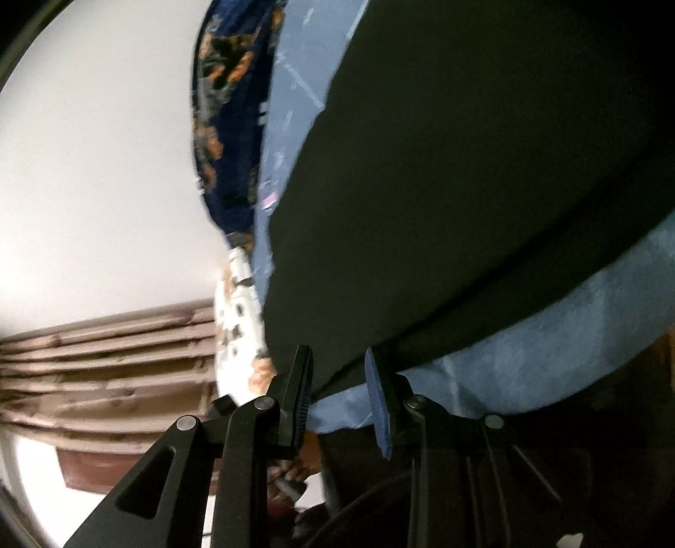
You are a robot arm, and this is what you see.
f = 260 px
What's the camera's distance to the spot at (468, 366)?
9 centimetres
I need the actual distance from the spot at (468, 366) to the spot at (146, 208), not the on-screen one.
93 centimetres
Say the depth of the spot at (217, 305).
106 centimetres
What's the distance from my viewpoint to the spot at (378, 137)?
11 centimetres
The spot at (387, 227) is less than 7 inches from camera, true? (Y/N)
Y
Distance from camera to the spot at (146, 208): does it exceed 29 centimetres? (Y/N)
Y
